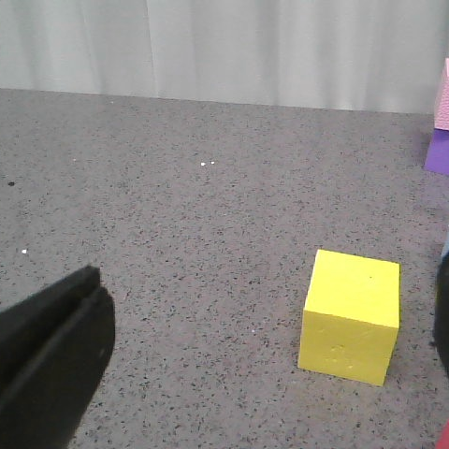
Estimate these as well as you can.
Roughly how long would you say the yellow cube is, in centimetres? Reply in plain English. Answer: It comes to about 8.3 cm.
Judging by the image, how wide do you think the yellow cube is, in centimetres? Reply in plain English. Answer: About 5.9 cm.
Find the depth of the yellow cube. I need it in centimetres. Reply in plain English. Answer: 28.7 cm, roughly.
